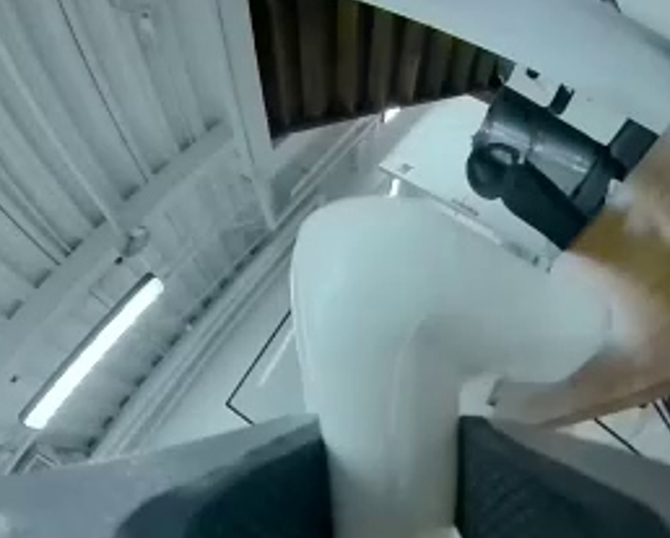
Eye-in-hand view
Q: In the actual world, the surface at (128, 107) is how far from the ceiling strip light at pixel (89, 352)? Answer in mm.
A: Approximately 1384 millimetres.
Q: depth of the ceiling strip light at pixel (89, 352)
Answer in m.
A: Maybe 2.161 metres.
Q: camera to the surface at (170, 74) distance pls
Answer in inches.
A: Looks like 79.6 inches.
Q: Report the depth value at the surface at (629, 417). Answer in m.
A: The surface at (629, 417) sits about 1.426 metres away.
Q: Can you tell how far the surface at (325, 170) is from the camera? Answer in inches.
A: It's about 143.8 inches away.
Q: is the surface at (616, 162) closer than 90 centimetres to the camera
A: No.
